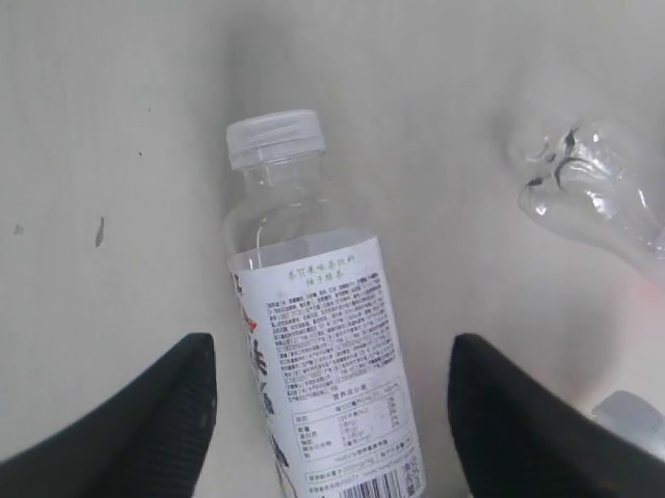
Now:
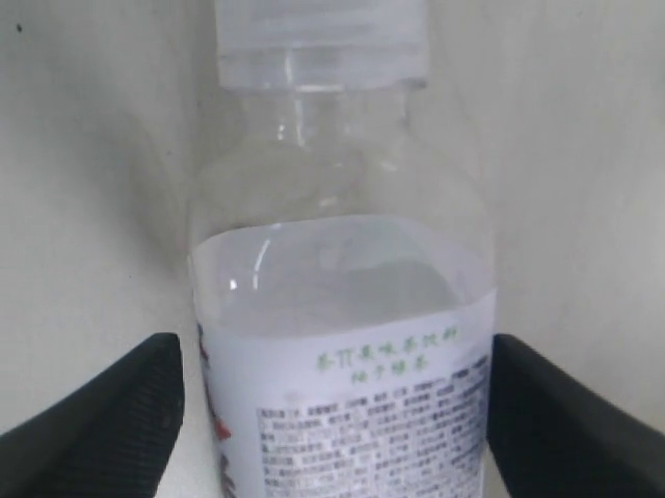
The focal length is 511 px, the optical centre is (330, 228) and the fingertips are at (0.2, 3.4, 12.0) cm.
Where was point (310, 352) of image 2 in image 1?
[284, 270]
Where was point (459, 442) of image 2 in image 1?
[371, 319]
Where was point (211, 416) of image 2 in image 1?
[246, 322]
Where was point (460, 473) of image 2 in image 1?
[377, 338]
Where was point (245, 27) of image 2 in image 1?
[239, 141]
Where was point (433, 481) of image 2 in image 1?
[362, 341]
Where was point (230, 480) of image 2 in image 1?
[260, 353]
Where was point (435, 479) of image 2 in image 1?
[363, 340]
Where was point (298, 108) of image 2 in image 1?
[267, 170]
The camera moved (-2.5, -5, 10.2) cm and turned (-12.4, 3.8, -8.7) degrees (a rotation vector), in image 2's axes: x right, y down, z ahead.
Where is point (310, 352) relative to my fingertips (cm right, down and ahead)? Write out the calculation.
Same point in image 1: (284, 270)
Lens distortion: small
Without the rotation = (284, 270) rotated by (12.4, -3.8, 8.7) degrees = (252, 149)
Parallax in y = 149 − 352 = -203 px
Pixels from centre = 149 − 228 = -79 px
Depth = (focal length × move down − pixels from centre × move ahead) / parallax = (511 × (-5) − (-79) × 10.2) / (-203) = (-2555 − (-805.8)) / (-203) = -1749.2 / (-203) = 8.6 cm
Right of the camera = (x − centre x) × depth / focal length = (310 − 330) × 8.6 / 511 = -0.3 cm
Down from the camera = (y − centre y) × depth / focal length = (352 − 228) × 8.6 / 511 = 2.1 cm
From the fingertips = (right, down, depth) − fingertips = (-0.3, 2.1, 8.6) − (0.2, 3.4, 12.0) = (-0.5, -1.3, -3.4) cm
Between the fingers? no
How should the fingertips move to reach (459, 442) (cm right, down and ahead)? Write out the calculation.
Same point in image 1: (371, 319)
Lens distortion: small
Without the rotation = (371, 319) rotated by (12.4, -3.8, 8.7) degrees = (331, 210)
Parallax in y = 210 − 442 = -232 px
Pixels from centre = 210 − 228 = -18 px
Depth = (focal length × move down − pixels from centre × move ahead) / parallax = (511 × (-5) − (-18) × 10.2) / (-232) = (-2555 − (-183.6)) / (-232) = -2371.4 / (-232) = 10.2 cm
Right of the camera = (x − centre x) × depth / focal length = (459 − 330) × 10.2 / 511 = 2.6 cm
Down from the camera = (y − centre y) × depth / focal length = (442 − 228) × 10.2 / 511 = 4.3 cm
From the fingertips = (right, down, depth) − fingertips = (2.6, 4.3, 10.2) − (0.2, 3.4, 12.0) = (2.4, 0.9, -1.8) cm
Between the fingers? maybe
